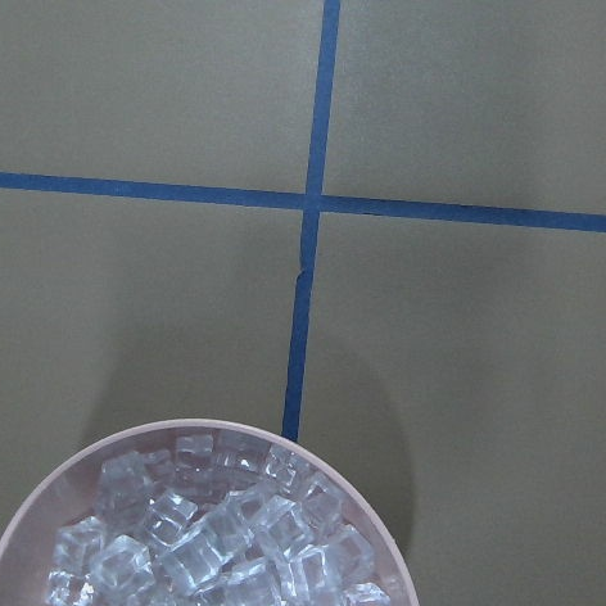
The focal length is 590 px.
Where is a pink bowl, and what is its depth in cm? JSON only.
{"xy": [190, 426], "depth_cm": 26.8}
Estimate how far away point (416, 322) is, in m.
0.355
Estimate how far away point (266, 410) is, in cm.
36.1
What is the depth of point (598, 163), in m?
0.350
